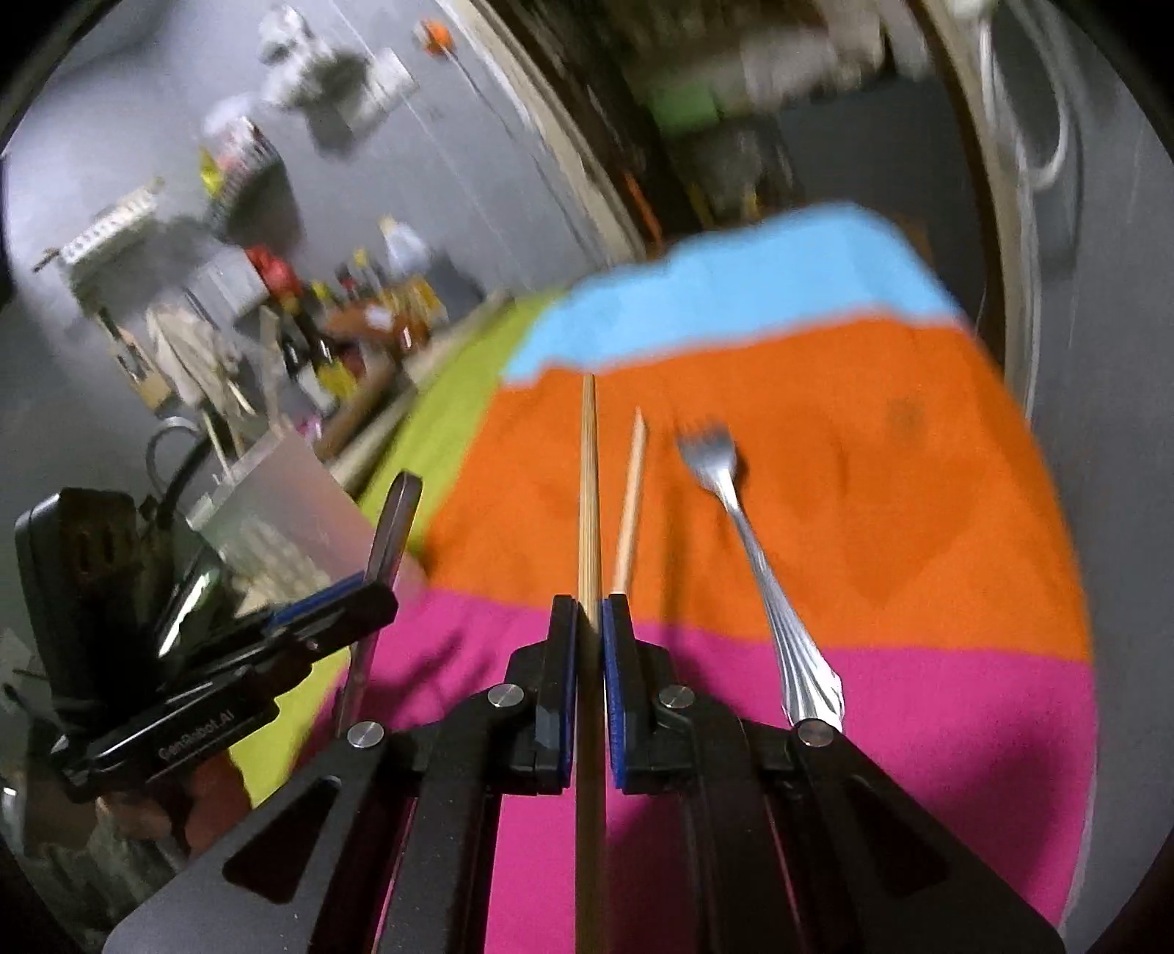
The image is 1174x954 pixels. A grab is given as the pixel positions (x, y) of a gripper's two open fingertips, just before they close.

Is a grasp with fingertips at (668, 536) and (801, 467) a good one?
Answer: No

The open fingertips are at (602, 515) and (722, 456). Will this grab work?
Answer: No

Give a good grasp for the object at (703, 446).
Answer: [[655, 499], [779, 438]]

